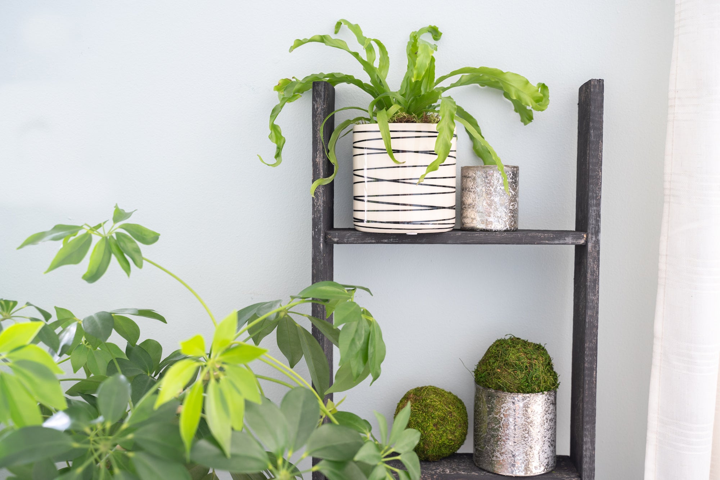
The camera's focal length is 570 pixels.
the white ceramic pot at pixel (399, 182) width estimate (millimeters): 151
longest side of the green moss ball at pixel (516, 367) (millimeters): 111
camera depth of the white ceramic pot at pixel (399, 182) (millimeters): 747
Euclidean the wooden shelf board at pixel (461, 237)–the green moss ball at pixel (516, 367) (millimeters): 196
